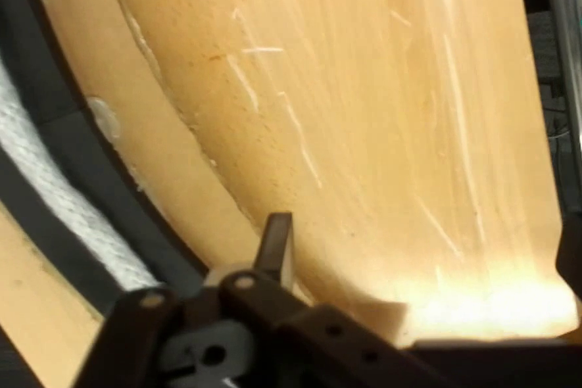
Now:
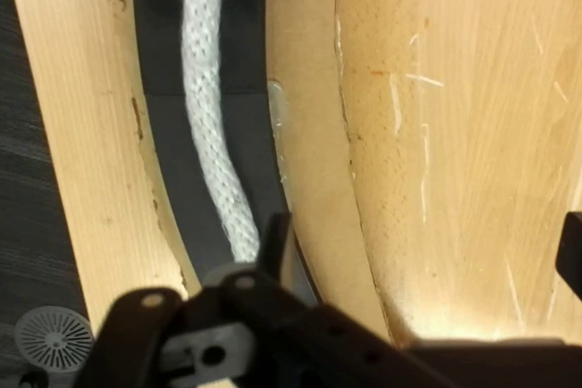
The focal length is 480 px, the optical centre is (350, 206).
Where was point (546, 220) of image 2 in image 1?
[440, 147]
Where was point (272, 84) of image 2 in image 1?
[93, 101]
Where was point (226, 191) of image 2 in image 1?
[76, 216]
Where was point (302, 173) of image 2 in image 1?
[159, 176]
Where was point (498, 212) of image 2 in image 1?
[389, 154]
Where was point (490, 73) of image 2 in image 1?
[324, 23]
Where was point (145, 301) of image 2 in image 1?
on the gripper
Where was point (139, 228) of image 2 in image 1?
[49, 281]
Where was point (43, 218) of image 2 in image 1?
hidden
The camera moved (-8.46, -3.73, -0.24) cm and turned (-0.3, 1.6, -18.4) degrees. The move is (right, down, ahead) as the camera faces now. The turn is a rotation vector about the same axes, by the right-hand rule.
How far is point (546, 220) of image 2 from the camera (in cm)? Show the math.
Same point in image 1: (440, 147)
Lens distortion: small
Corrected for the turn = (440, 147) rotated by (0.3, -1.6, 18.4) degrees = (441, 174)
Parallax in x = 441 - 546 = -105 px
Pixels from centre = 441 - 350 = 91 px
Depth = (focal length · move right - pixels from centre · move ahead) / parallax = (480 · (-8.46) - 91 · (-0.24)) / (-105) = (-4060.8 - (-21.84)) / (-105) = -4038.96 / (-105) = 38.5 cm
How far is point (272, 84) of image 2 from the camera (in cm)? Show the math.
Same point in image 1: (93, 101)
Lens distortion: small
Corrected for the turn = (93, 101) rotated by (0.3, -1.6, 18.4) degrees = (123, 18)
Parallax in x = 123 - 272 = -149 px
Pixels from centre = 123 - 350 = -227 px
Depth = (focal length · move right - pixels from centre · move ahead) / parallax = (480 · (-8.46) - (-227) · (-0.24)) / (-149) = (-4060.8 - 54.48) / (-149) = -4115.28 / (-149) = 27.6 cm
